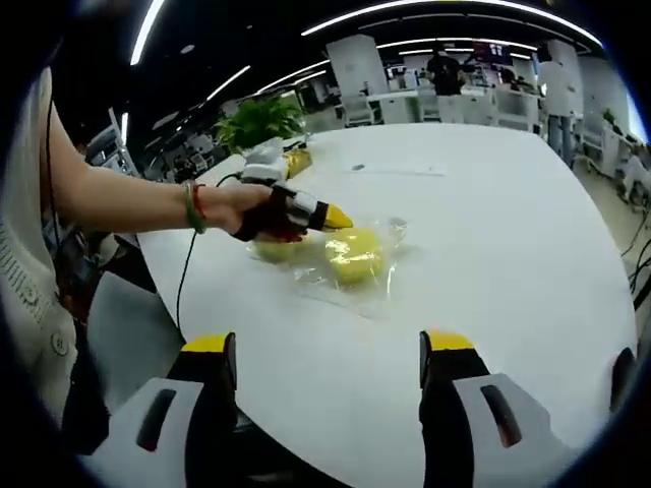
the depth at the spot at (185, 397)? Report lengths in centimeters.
4.7

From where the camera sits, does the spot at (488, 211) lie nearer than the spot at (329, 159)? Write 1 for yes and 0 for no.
1

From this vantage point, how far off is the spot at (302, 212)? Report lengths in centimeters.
30.2

